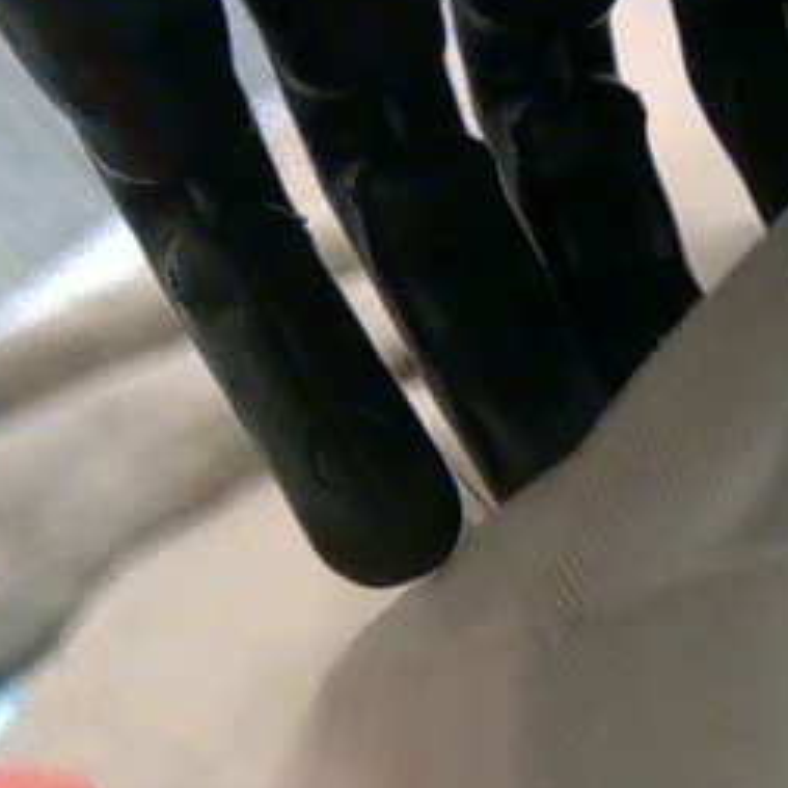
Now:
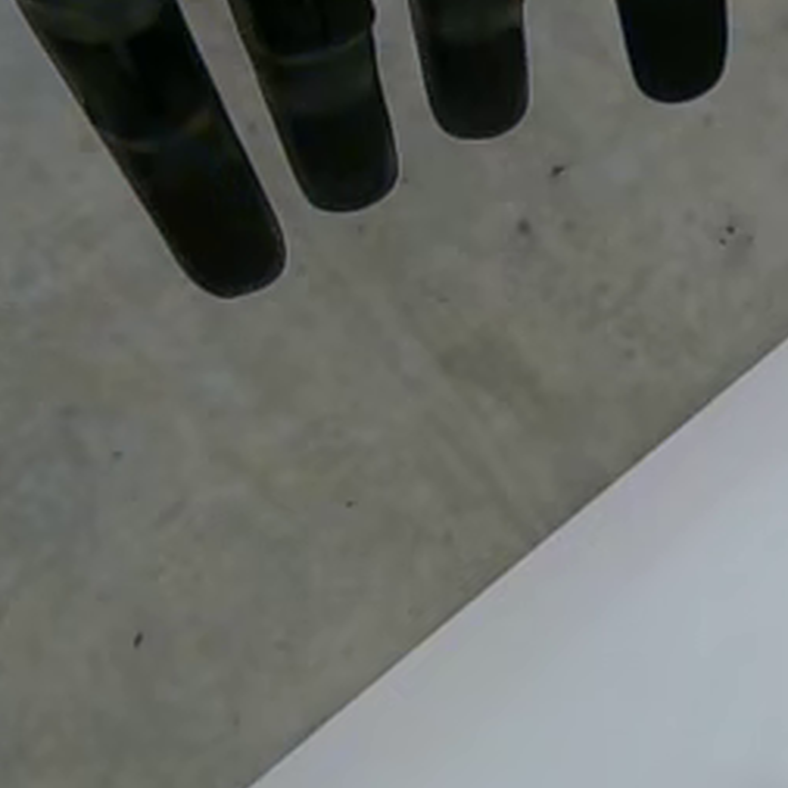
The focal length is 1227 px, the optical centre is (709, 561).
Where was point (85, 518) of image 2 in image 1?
out of view
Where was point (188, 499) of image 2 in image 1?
out of view
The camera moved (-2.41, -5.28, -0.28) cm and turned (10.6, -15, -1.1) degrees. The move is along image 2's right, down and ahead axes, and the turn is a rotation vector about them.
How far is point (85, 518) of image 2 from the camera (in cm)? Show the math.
In image 1: out of view, so can't triangulate
Estimated depth ≈ 62.6 cm
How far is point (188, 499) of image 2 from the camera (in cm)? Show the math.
In image 1: out of view, so can't triangulate
Estimated depth ≈ 64.7 cm
